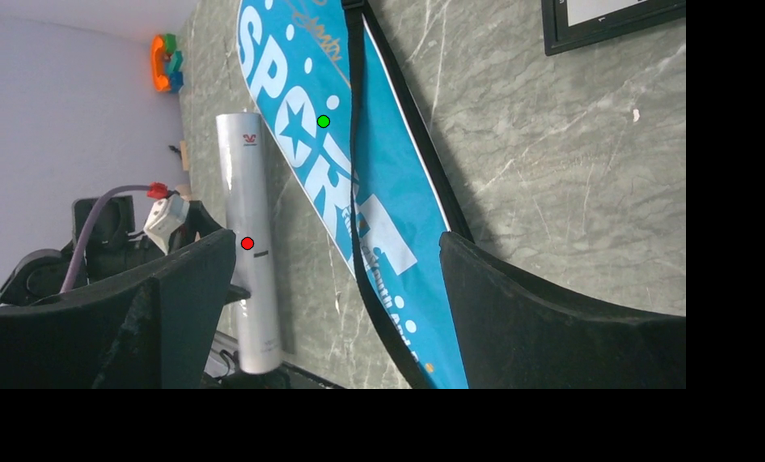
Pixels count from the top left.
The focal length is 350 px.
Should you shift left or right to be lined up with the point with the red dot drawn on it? Left.
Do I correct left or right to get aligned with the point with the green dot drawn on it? Left.
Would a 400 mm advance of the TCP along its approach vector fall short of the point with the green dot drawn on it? No.
